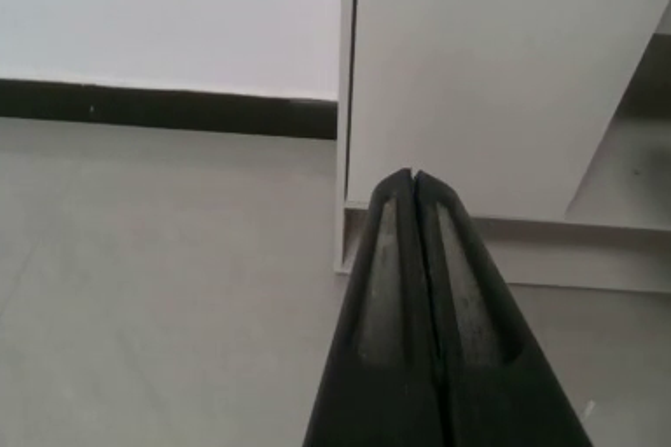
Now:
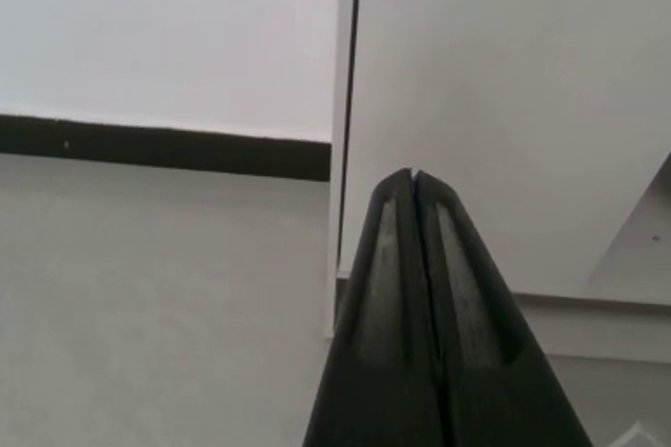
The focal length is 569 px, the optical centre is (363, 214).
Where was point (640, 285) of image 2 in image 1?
[620, 212]
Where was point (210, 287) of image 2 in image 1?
[230, 231]
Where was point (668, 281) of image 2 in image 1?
[645, 208]
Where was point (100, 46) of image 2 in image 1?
[126, 12]
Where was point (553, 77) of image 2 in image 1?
[530, 4]
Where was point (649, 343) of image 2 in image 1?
[632, 273]
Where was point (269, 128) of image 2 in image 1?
[280, 88]
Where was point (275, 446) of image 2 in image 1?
[294, 364]
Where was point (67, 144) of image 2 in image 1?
[94, 108]
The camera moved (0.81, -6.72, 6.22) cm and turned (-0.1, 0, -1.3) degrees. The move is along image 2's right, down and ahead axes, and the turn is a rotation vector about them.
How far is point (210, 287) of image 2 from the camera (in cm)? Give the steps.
Same point in image 1: (230, 231)
Lens distortion: small
With the camera's turn undone = (230, 231) rotated by (0.1, 0, 1.3) degrees = (230, 227)
Shift in y = 227 - 287 = -60 px
Pixels from centre = 227 - 214 = 13 px
Depth = (focal length * move down - pixels from centre * move ahead) / shift = (569 * (-6.72) - 13 * 6.22) / (-60) = (-3823.68 - 80.86) / (-60) = -3904.54 / (-60) = 65.1 cm
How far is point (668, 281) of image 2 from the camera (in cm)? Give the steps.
Same point in image 1: (645, 208)
Lens distortion: small
With the camera's turn undone = (645, 208) rotated by (0.1, 0, 1.3) degrees = (645, 213)
Shift in y = 213 - 281 = -68 px
Pixels from centre = 213 - 214 = -1 px
Depth = (focal length * move down - pixels from centre * move ahead) / shift = (569 * (-6.72) - (-1) * 6.22) / (-68) = (-3823.68 - (-6.22)) / (-68) = -3817.46 / (-68) = 56.1 cm
